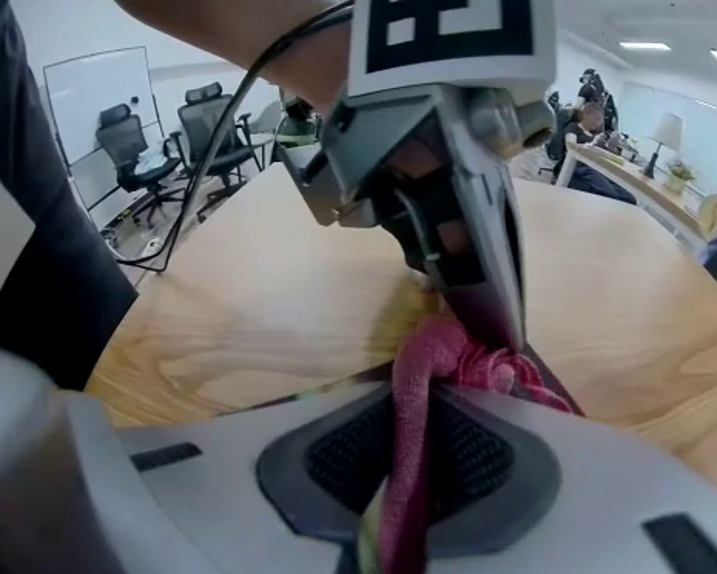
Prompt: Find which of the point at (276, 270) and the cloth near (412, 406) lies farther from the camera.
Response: point at (276, 270)

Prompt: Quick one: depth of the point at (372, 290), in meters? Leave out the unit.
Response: 0.168

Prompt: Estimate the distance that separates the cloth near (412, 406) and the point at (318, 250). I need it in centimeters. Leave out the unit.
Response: 15.1

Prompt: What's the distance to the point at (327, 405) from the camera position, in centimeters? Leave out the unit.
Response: 8.7

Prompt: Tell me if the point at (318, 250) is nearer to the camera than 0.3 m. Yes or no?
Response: yes

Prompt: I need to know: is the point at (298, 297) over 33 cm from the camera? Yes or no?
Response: no

